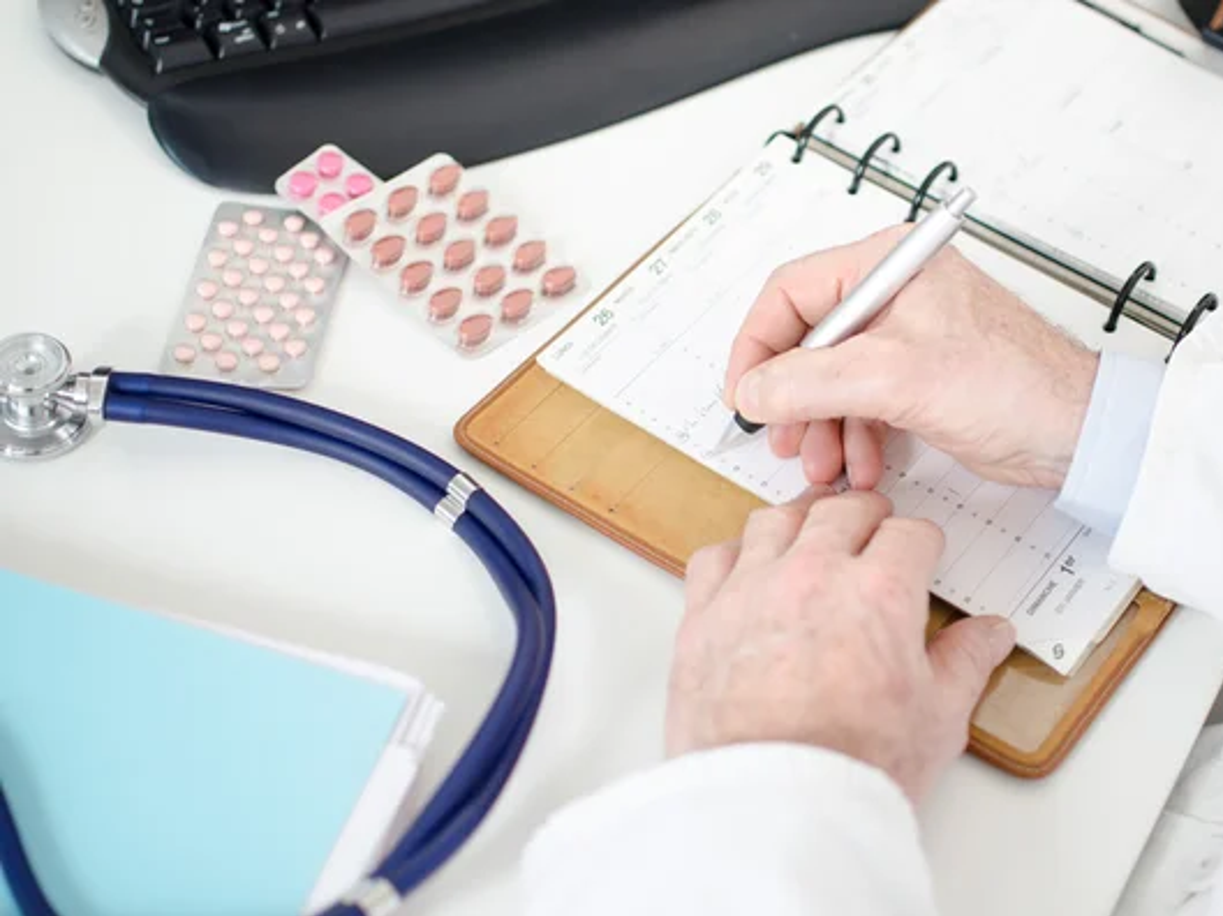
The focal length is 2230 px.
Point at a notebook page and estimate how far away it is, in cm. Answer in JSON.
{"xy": [692, 350], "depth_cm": 77.8}
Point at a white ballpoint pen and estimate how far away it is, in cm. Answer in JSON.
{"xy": [877, 290], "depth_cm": 73.8}
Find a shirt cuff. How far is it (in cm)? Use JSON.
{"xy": [1113, 440], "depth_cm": 73.6}
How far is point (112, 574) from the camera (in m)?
0.720
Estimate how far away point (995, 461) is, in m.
0.743
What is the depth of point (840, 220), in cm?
82.0
